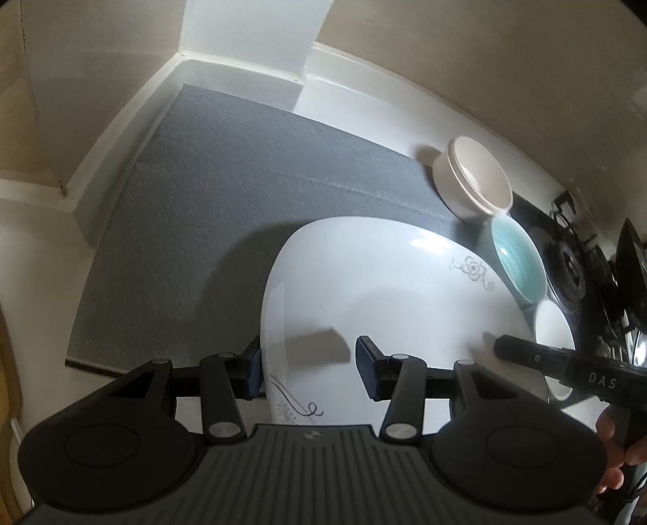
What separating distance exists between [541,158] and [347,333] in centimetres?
67.1

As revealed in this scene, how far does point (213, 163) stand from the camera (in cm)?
25.8

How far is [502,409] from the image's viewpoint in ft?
0.204

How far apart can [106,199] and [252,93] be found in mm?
217

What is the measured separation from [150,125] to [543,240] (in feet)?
2.049

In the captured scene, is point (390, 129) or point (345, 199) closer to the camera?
point (345, 199)

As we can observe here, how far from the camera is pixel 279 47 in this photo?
0.896 feet

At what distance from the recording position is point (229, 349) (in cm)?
19.6

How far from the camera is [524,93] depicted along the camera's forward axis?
1.300ft

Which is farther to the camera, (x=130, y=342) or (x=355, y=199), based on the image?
(x=355, y=199)

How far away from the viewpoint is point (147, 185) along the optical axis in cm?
22.1

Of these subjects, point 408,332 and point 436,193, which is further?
point 436,193

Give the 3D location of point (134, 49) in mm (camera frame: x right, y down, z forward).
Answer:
(-156, -187, 162)

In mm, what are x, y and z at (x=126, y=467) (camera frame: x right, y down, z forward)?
(-40, 39, 43)

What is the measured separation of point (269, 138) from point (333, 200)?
0.100 meters

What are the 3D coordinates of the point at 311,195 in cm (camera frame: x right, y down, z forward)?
(-1.0, -7.6, 28.4)

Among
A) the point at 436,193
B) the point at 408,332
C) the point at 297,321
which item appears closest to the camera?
the point at 297,321

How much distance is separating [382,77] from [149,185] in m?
0.399

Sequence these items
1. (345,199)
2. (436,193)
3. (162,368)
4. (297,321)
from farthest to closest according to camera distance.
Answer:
(436,193) → (345,199) → (297,321) → (162,368)

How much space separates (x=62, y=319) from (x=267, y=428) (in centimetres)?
19.9

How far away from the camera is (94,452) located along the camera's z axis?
0.043m

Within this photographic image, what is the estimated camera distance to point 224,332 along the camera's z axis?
0.200m

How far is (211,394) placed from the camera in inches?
2.97
